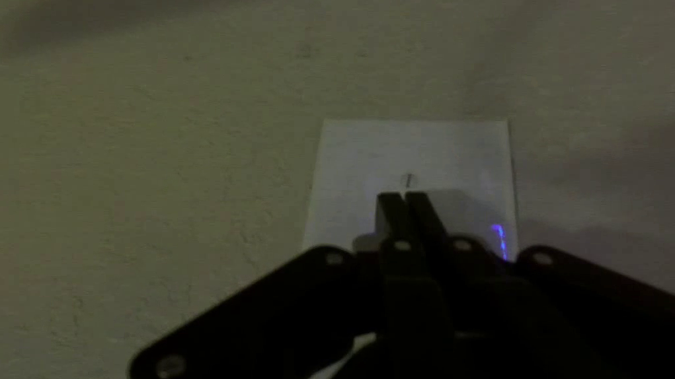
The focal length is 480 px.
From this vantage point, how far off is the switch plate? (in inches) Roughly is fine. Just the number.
8
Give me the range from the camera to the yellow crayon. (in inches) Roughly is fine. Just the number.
not in view
